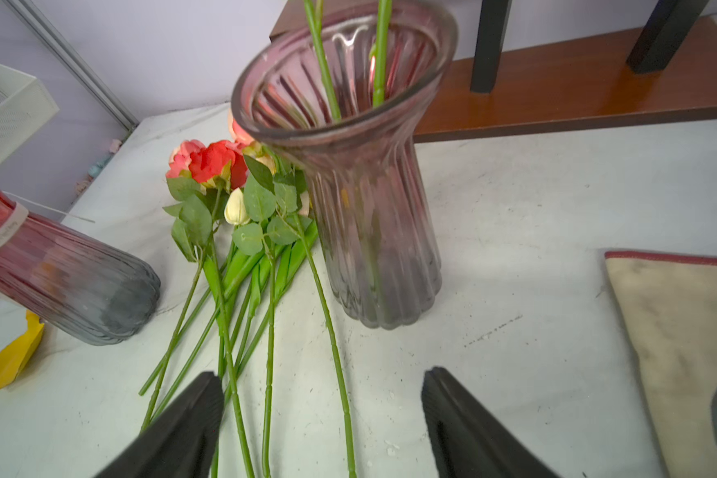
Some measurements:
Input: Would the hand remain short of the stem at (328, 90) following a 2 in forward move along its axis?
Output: Yes
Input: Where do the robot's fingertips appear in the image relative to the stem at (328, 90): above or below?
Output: Below
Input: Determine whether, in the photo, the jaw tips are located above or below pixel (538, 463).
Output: Above
